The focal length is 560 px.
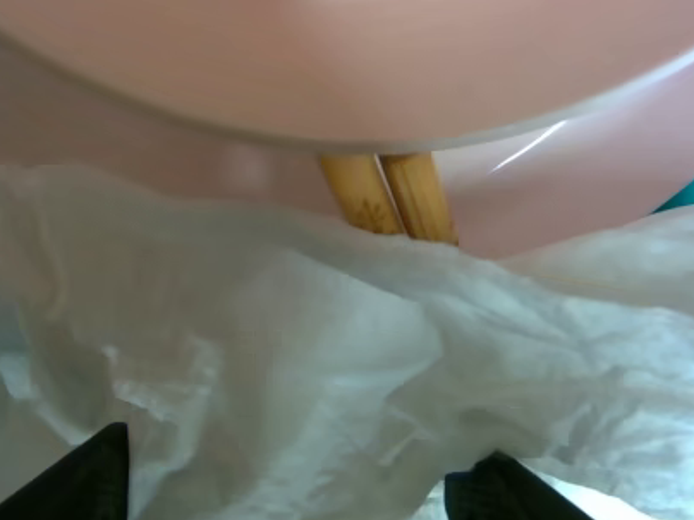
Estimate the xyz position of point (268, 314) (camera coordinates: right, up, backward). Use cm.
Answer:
(-1.3, -0.9, -9.1)

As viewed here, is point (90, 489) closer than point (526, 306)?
Yes

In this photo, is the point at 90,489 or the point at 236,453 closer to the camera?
the point at 90,489

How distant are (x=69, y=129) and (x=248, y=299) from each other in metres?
0.045

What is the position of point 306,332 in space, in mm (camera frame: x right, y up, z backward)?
(-7, -12, -90)

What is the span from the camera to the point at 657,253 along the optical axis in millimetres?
115

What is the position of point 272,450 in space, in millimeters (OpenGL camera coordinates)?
(-12, -31, -91)

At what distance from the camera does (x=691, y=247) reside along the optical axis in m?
0.117

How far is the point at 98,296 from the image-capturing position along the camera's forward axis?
9.3cm

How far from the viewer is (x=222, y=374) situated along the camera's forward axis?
0.301ft

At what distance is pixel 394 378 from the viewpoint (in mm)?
92

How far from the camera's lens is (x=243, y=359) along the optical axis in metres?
0.092

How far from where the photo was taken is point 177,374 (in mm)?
92

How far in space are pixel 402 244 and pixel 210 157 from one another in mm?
40

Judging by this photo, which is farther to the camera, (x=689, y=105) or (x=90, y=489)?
(x=689, y=105)

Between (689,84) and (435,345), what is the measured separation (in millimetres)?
61

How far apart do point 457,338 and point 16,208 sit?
7.8 cm

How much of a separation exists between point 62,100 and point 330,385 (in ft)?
0.221

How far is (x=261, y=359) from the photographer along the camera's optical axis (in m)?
0.091

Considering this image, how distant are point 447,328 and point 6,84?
8.4 centimetres

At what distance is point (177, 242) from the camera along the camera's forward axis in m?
0.093
